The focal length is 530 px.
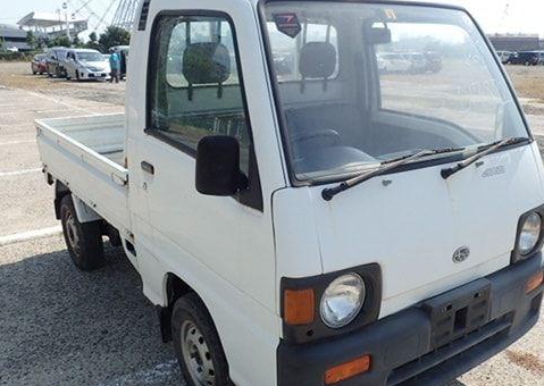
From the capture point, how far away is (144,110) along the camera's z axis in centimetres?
299

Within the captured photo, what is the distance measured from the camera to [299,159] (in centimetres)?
211

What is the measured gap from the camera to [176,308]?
2.83 m

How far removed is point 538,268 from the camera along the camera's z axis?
8.68ft

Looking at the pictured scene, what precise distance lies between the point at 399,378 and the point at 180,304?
1187mm

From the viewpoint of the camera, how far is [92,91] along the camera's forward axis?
22546 mm

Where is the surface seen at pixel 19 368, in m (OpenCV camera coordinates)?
(-1.51, 1.06, 3.30)

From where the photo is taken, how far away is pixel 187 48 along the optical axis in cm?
271

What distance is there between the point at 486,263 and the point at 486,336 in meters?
0.34

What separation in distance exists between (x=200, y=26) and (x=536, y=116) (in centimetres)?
1474

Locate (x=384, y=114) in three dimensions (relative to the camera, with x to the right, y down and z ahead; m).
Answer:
(0.60, -0.42, 2.83)

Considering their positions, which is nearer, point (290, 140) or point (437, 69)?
point (290, 140)

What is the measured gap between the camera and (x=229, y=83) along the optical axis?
2400mm

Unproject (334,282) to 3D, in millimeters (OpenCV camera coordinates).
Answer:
(233, 333, 1972)

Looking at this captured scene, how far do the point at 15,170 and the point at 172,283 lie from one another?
6.57 meters

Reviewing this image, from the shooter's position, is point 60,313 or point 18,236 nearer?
point 60,313

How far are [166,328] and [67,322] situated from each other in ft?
3.81

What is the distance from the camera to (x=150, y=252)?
3.10m

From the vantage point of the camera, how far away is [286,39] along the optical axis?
2.30m

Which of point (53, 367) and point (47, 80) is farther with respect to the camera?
point (47, 80)

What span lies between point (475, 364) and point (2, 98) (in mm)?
21829

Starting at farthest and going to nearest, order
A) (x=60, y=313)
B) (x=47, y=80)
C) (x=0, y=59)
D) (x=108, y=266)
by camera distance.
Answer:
(x=0, y=59)
(x=47, y=80)
(x=108, y=266)
(x=60, y=313)

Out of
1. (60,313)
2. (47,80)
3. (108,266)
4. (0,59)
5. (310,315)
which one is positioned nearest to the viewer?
(310,315)
